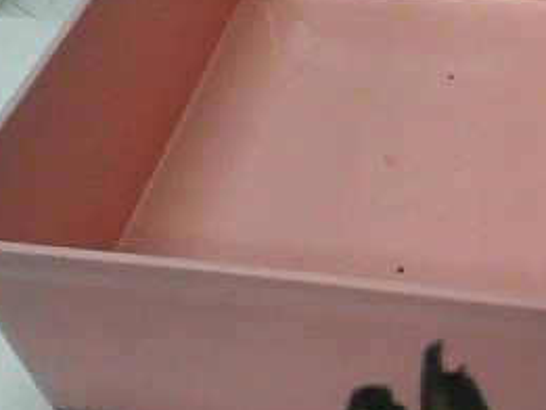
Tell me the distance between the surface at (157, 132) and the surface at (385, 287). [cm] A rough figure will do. approx 22 cm
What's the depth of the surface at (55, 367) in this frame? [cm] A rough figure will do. I'd estimate 38 cm.
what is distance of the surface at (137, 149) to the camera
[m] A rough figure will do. It's roughly 0.48 m from the lens.
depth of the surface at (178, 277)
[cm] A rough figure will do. Around 32 cm.
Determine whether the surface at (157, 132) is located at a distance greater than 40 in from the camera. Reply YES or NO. NO
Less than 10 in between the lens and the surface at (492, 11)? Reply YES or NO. NO
